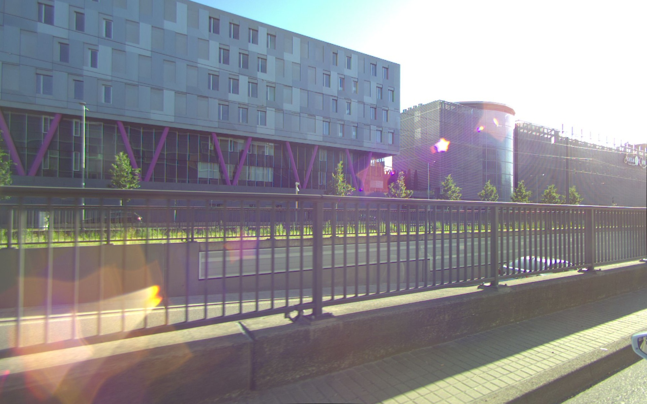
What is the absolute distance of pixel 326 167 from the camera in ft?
183

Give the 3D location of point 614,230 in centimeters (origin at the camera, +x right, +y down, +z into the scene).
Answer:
(502, 44, 577)

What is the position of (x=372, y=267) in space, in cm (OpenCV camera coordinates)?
(180, 234, 1288)

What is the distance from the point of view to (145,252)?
8.97m

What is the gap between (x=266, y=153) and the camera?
49.9 m

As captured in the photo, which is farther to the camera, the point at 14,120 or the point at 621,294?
the point at 14,120

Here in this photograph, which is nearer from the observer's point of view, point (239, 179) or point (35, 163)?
point (35, 163)

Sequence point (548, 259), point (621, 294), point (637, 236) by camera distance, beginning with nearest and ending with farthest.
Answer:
point (548, 259)
point (621, 294)
point (637, 236)

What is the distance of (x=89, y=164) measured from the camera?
4217cm

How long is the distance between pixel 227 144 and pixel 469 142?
175 feet

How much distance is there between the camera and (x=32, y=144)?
3606cm

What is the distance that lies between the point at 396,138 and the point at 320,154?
15.4 m

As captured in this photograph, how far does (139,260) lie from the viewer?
29.2 feet

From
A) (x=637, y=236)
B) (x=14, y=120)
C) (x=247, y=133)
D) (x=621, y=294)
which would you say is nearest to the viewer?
(x=621, y=294)

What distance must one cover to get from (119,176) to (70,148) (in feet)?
43.1

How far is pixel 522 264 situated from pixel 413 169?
219 ft

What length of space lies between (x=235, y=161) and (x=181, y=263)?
130ft

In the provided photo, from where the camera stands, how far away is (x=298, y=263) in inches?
444

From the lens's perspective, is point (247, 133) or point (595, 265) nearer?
point (595, 265)

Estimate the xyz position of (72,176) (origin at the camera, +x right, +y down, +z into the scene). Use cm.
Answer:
(-2823, -299, 3702)

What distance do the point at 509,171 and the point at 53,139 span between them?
8293cm

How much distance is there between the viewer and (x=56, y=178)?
119 ft

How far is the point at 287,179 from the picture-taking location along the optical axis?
51.7 meters
